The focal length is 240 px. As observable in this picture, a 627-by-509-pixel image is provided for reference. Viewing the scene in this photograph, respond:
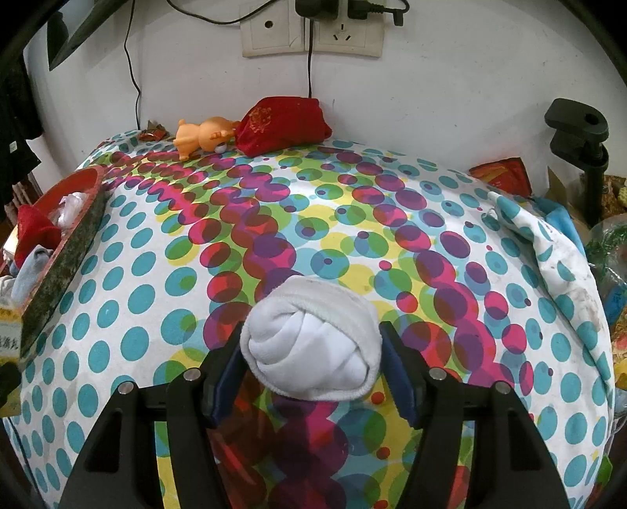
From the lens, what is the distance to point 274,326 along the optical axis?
84 millimetres

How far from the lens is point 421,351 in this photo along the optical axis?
11.5cm

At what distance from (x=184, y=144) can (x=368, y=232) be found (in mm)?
237

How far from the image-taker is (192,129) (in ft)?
0.753

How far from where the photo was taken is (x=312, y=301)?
8.7cm

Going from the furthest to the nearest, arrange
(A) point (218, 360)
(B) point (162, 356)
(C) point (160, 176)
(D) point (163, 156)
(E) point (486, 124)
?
(D) point (163, 156) → (C) point (160, 176) → (E) point (486, 124) → (B) point (162, 356) → (A) point (218, 360)

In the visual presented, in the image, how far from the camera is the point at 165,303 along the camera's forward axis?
0.438 ft

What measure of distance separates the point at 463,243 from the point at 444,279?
1.82 inches

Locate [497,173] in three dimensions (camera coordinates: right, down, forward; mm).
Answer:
(218, -109, 208)

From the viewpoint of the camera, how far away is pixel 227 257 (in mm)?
157

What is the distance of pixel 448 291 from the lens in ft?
0.452

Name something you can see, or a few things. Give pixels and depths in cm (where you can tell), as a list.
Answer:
- wall socket [333,40]
- rolled white sock [311,346]: 8.1 cm
- dotted cloth [392,234]: 16.9 cm

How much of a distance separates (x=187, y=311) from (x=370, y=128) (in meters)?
0.265

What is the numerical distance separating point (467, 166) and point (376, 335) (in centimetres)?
26.0

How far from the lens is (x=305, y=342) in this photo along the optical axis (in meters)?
0.082

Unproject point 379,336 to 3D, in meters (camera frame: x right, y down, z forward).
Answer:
(0.028, 0.030, 0.096)

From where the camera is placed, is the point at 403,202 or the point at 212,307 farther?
the point at 403,202

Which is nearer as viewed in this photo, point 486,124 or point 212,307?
point 212,307
